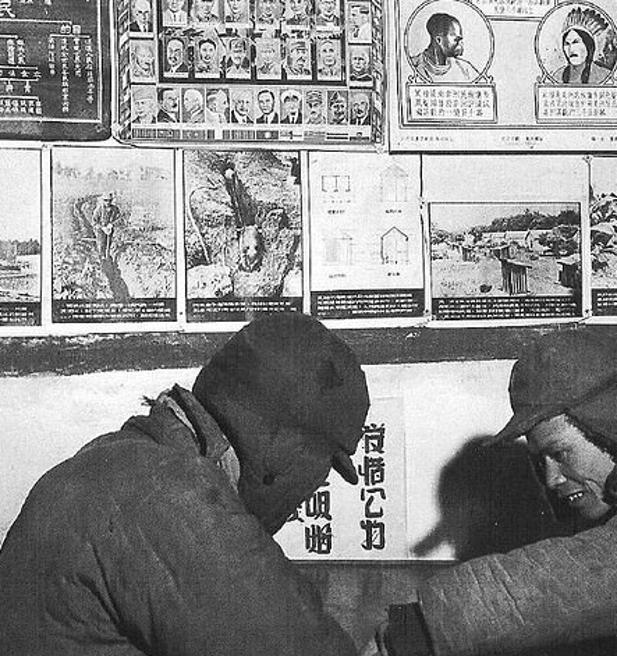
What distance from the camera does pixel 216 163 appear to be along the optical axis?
3776mm

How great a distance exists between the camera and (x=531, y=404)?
309cm

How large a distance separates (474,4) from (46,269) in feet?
4.34

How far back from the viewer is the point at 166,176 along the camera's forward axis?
375cm

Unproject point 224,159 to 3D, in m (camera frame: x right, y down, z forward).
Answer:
(-0.21, -0.43, 3.78)

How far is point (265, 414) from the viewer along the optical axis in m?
2.70

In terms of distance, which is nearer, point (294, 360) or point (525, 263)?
point (294, 360)

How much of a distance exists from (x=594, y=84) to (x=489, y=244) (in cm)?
54

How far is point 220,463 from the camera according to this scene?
2.73 meters

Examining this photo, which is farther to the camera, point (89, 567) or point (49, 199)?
point (49, 199)

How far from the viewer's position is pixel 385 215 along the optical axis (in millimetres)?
3851

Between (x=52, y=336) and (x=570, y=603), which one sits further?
(x=52, y=336)

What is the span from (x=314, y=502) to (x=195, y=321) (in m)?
0.55

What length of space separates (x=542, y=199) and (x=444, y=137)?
0.32 m

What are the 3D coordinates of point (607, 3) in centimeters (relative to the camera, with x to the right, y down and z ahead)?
(82, -89, 399)

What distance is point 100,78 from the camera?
12.2ft

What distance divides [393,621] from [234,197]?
140 centimetres

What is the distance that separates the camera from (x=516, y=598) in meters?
2.60

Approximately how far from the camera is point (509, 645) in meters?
2.61

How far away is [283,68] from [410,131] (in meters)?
0.37

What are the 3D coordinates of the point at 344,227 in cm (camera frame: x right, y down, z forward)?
(9, -26, 383)
